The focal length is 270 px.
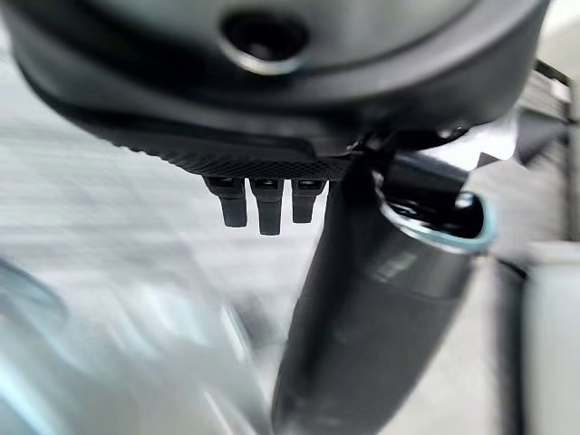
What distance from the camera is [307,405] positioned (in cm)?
9.1

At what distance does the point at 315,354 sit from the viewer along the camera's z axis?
0.274 ft

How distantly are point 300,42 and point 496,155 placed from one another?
55 mm

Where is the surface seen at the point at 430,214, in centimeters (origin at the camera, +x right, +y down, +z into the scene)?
(3.3, -0.4, 7.2)

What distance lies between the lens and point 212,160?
7.2 centimetres

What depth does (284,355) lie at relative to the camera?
10.3cm

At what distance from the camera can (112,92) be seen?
0.05 meters

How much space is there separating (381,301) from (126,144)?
73 millimetres

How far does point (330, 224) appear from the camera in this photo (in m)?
0.08

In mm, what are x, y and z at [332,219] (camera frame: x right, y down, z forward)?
(8, -2, 80)

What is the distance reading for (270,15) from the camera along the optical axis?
0.141ft

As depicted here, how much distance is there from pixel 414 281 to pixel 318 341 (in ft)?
0.11

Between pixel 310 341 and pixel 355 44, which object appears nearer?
pixel 355 44

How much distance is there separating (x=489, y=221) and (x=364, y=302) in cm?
3.7

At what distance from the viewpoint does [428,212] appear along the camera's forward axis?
0.235ft

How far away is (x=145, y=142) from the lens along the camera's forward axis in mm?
63

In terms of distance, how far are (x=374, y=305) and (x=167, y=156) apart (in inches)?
2.59

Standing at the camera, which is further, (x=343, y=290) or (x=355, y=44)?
(x=343, y=290)

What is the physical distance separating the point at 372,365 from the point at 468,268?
3.8 centimetres

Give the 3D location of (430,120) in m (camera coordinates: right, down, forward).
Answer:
(0.027, -0.023, 0.058)
